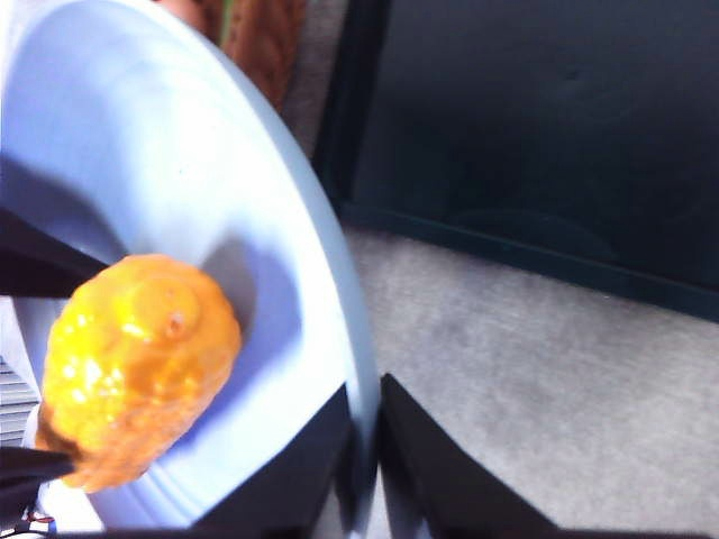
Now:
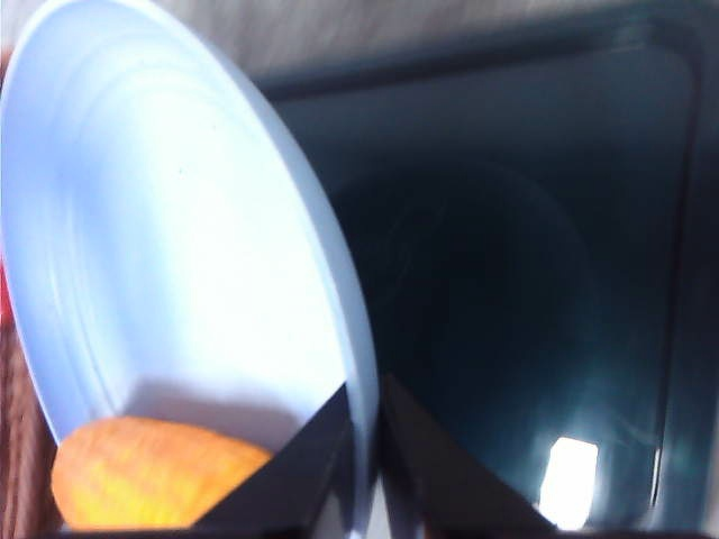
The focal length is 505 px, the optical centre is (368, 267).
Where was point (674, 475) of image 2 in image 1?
out of view
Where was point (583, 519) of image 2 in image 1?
out of view
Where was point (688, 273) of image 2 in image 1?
out of view
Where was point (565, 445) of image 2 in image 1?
out of view
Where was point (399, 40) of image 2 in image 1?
out of view
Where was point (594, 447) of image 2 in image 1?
out of view
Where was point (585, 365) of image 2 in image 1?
out of view
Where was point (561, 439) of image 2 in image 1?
out of view
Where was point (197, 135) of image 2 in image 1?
out of view
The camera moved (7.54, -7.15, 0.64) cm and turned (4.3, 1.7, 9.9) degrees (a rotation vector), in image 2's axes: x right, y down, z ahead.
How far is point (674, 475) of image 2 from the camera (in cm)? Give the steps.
Match in image 1: out of view, so can't triangulate
Estimated depth ≈ 14.1 cm
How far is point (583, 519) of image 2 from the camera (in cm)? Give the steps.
Match in image 1: out of view, so can't triangulate
Estimated depth ≈ 15.5 cm
